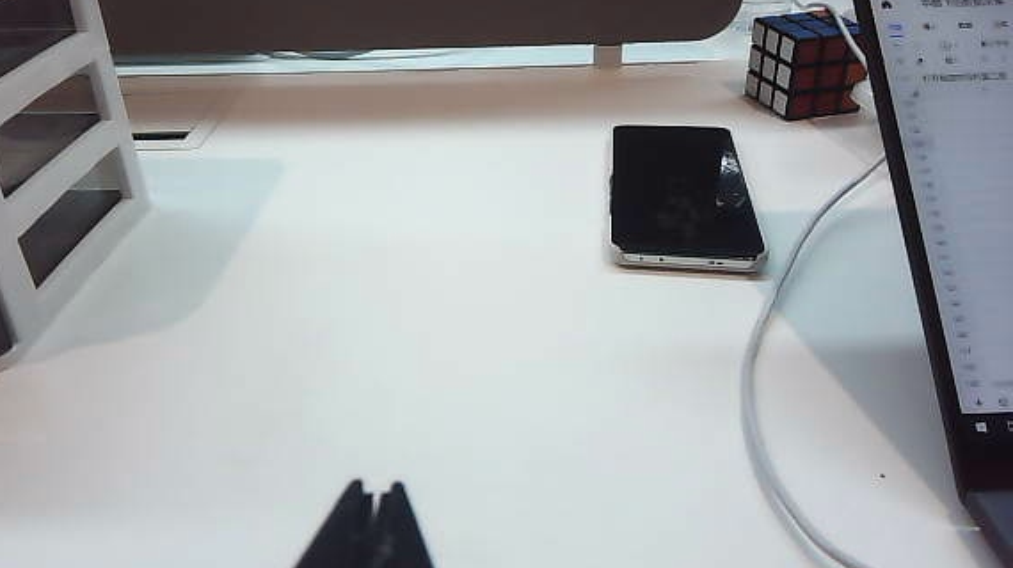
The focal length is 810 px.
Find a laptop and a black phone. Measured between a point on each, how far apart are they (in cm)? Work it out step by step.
Laptop: pixel (944, 220), depth ≈ 28.1 cm
Black phone: pixel (685, 194), depth ≈ 45.3 cm
Gap in the image plane ≈ 4.2 cm
Depth gap = 45.3 − 28.1 = 17.2 cm
Distance = √(gap in the image plane² + depth gap²) = √(4.2² + 17.2²) = 17.7 cm
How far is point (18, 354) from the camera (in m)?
0.37
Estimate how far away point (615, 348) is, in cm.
35.4
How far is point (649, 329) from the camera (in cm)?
36.5
